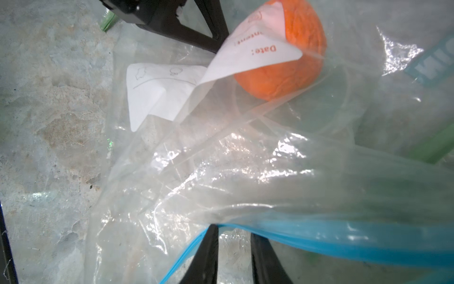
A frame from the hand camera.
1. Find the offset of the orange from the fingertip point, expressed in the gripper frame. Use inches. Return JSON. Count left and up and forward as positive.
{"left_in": -1.0, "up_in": 2.8, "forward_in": 2.1}
